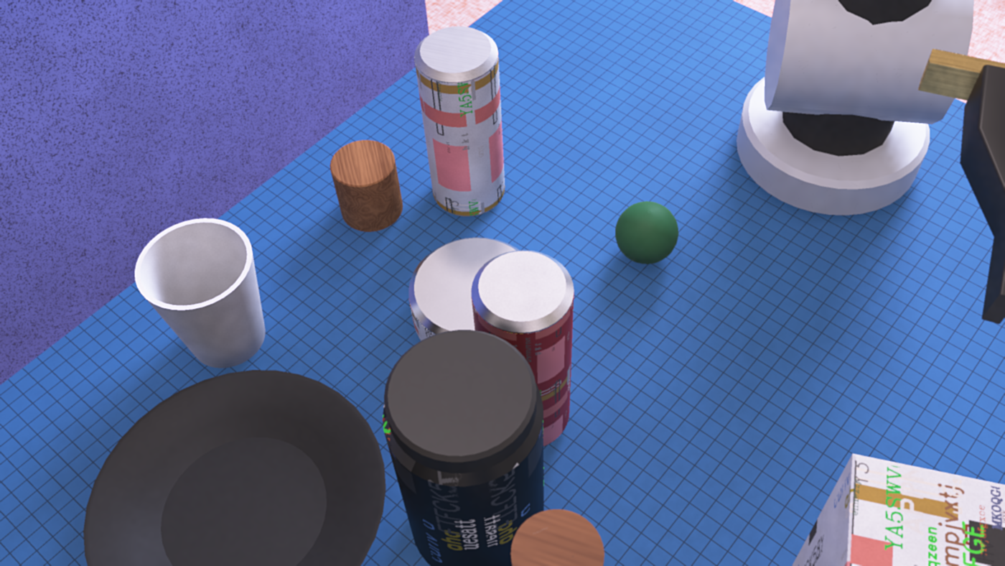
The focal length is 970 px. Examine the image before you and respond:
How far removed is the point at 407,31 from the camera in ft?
3.847

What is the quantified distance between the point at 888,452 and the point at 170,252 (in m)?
0.455

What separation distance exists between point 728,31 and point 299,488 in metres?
0.516

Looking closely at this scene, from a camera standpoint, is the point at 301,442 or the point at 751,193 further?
the point at 751,193

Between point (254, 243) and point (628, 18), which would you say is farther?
point (628, 18)

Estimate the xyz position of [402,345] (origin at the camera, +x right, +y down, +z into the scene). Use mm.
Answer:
(-66, 41, 641)

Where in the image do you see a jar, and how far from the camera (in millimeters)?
(465, 445), 430 millimeters

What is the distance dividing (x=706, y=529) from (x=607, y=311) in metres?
0.161

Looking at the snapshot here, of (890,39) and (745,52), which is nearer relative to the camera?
(890,39)

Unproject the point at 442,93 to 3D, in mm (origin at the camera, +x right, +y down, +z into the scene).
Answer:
(-37, -119, 609)

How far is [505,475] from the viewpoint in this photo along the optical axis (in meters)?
0.444

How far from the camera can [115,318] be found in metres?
0.662

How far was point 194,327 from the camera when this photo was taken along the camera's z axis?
0.585 metres

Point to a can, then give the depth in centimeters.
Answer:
(461, 118), 62.5 centimeters

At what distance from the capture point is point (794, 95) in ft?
2.075

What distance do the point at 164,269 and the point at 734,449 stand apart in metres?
0.369

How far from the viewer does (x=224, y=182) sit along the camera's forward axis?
105.9 cm

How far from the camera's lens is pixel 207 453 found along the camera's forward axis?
59.3cm

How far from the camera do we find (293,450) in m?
0.592
